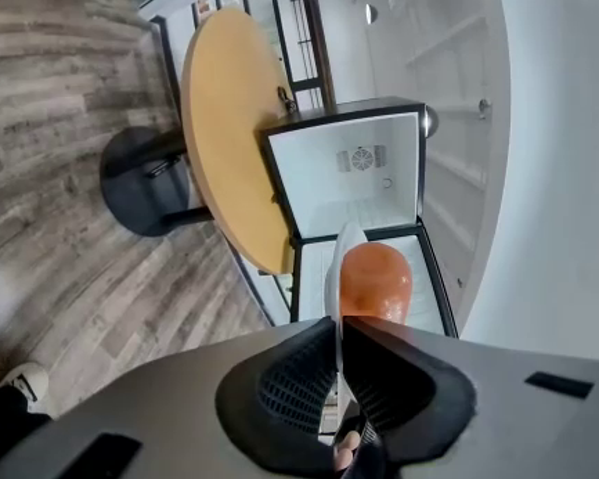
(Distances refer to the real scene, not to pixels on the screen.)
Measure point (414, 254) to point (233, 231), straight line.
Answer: 51.4 centimetres
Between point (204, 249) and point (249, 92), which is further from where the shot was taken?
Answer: point (204, 249)
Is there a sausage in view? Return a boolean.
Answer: true
